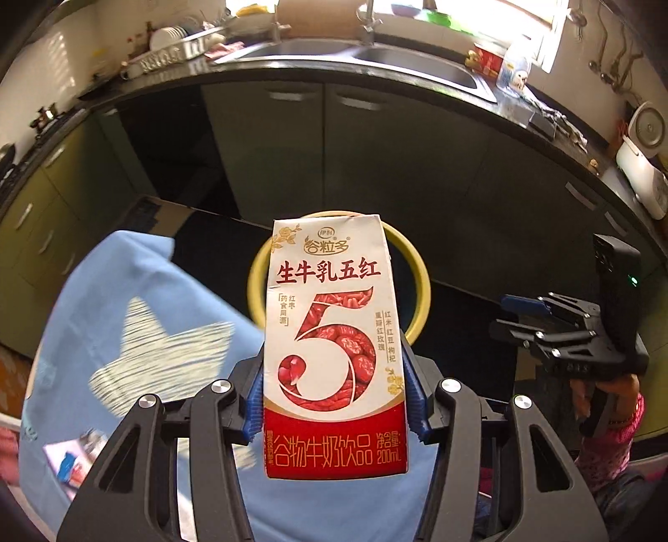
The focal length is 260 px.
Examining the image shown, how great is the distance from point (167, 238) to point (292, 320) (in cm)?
41.4

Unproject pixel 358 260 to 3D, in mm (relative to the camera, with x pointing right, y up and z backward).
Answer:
(12, 6, -108)

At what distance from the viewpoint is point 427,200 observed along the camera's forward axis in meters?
0.689

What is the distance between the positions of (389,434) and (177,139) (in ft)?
3.603

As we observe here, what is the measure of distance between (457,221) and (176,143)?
106.1cm

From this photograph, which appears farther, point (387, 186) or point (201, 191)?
point (201, 191)

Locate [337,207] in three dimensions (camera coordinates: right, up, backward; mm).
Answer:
(23, 233, -856)

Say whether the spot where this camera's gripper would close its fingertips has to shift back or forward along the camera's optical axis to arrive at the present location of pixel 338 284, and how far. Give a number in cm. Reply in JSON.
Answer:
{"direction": "back", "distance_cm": 2.6}

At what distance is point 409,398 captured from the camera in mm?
83

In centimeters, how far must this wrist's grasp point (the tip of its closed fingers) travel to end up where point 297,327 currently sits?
3.8

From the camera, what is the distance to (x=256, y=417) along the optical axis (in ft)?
0.259

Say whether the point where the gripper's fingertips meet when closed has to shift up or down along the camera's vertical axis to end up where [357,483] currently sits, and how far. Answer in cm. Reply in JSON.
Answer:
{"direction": "down", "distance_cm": 16.2}

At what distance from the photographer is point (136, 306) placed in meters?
0.254

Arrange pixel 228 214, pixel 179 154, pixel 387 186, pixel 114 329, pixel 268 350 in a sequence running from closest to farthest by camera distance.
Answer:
pixel 268 350 → pixel 114 329 → pixel 387 186 → pixel 179 154 → pixel 228 214

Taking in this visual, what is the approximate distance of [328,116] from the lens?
556mm

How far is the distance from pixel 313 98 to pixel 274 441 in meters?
0.663

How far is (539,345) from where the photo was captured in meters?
0.156

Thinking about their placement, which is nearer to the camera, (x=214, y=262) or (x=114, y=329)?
(x=114, y=329)

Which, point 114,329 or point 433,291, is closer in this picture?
point 114,329

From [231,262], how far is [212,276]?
0.104 m

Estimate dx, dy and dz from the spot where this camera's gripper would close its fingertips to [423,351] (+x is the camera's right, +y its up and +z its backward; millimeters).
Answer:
(362, -260, -799)

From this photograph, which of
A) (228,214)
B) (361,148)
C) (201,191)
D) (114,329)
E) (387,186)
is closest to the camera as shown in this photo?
(114,329)

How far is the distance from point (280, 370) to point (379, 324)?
0.042 meters

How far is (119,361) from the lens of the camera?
22.1cm

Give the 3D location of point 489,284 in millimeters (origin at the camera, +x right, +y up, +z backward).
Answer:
(647, -36, -905)

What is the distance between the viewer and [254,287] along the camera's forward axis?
1.082 feet

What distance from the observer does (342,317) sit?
9.9cm
